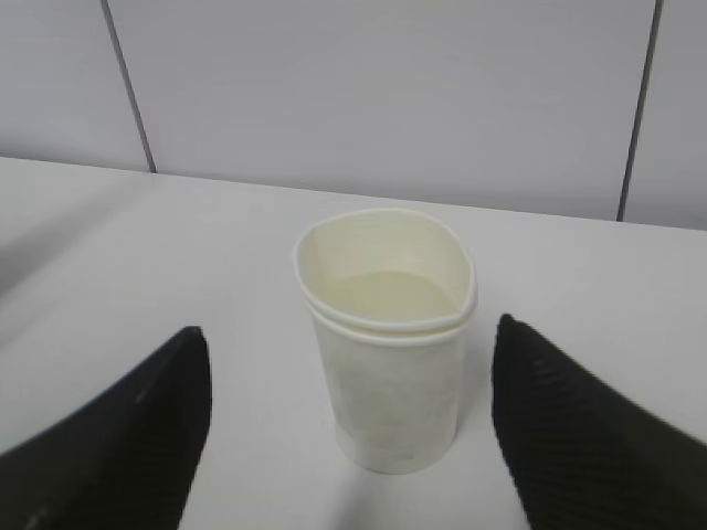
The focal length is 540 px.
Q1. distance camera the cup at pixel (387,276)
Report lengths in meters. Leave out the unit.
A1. 0.243

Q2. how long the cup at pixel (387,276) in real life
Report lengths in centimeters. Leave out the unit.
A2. 10.6

